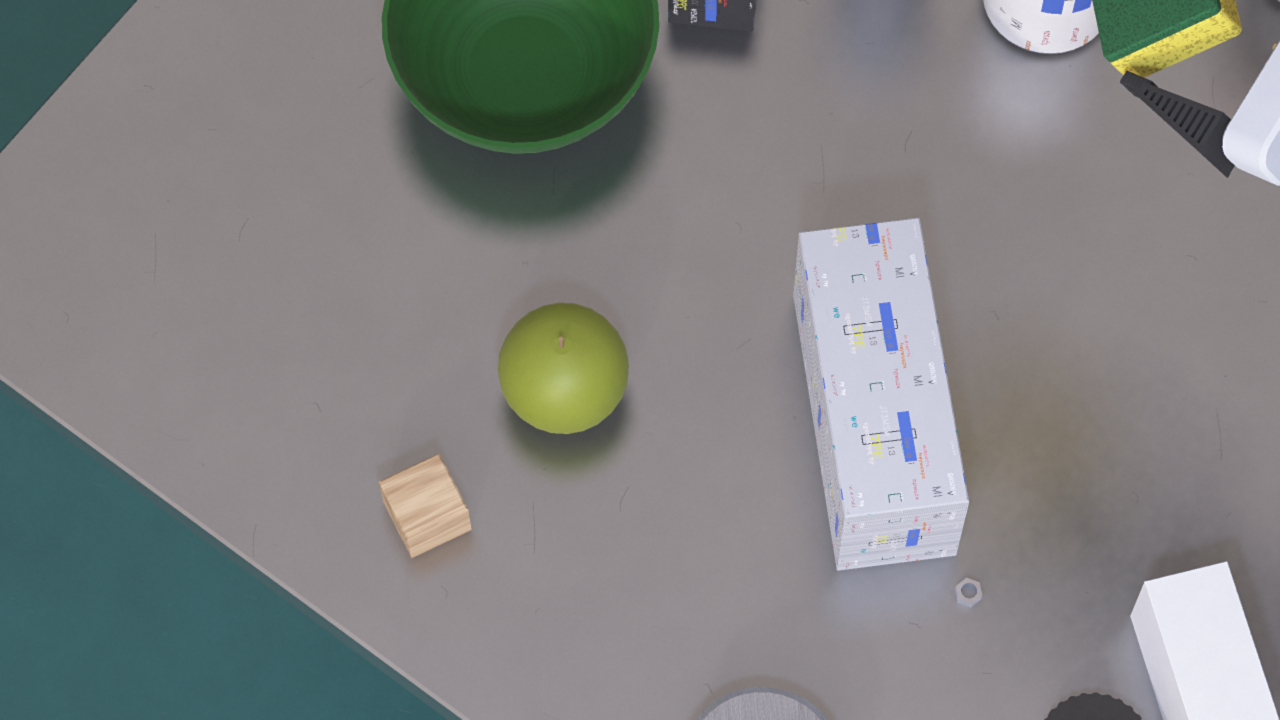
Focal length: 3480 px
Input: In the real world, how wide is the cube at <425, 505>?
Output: 0.04 m
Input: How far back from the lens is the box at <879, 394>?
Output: 1.80 m
